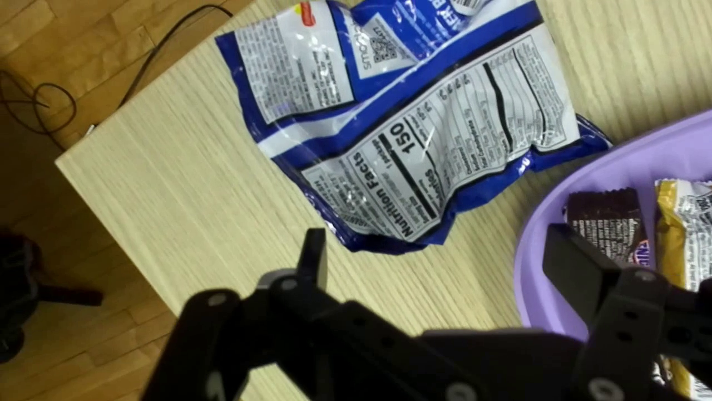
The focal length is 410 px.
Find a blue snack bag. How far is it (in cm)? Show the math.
Pixel: (411, 127)
Edge pixels: (279, 167), (545, 25)
Apparent span = √((545 - 279)² + (167 - 25)²) = 302 px
Actual span ≈ 12.3 cm
Distance from the camera = focal length · actual span / apparent span = 410 · 12.3 / 302 = 16.7 cm
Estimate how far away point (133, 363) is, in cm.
119.6
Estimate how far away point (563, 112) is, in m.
0.171
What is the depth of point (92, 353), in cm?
120.4
